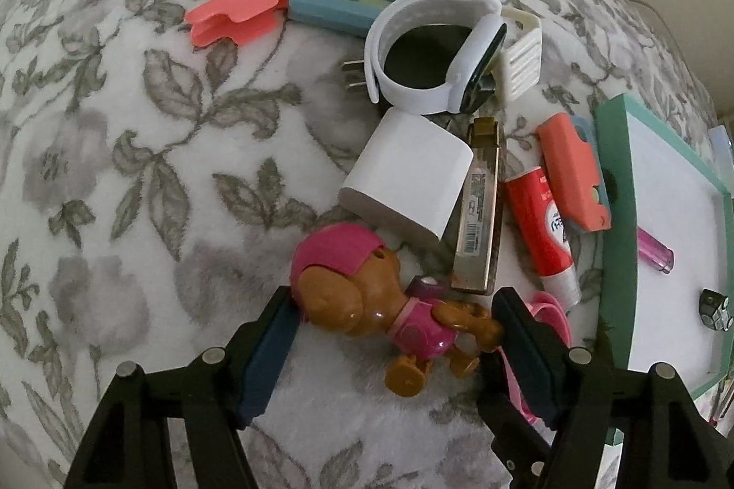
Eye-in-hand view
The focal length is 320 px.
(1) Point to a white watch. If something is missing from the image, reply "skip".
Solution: (432, 57)
